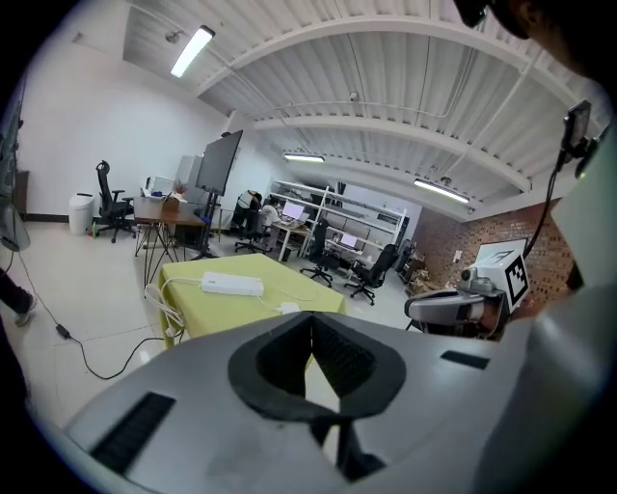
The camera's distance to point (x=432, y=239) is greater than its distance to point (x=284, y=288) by thirteen feet.
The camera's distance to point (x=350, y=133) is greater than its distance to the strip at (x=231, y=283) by six feet.
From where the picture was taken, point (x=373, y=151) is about nine feet away.
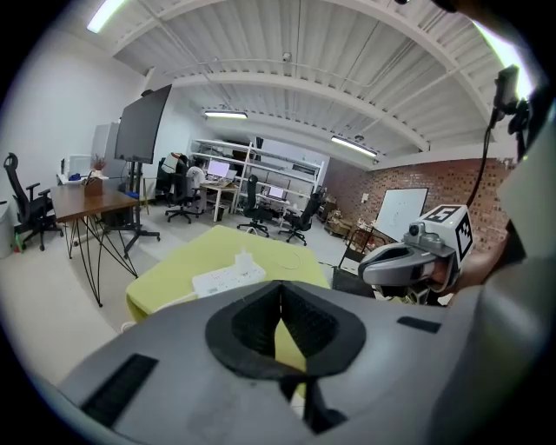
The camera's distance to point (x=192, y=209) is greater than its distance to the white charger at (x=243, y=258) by eight feet.
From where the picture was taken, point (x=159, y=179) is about seven feet away.
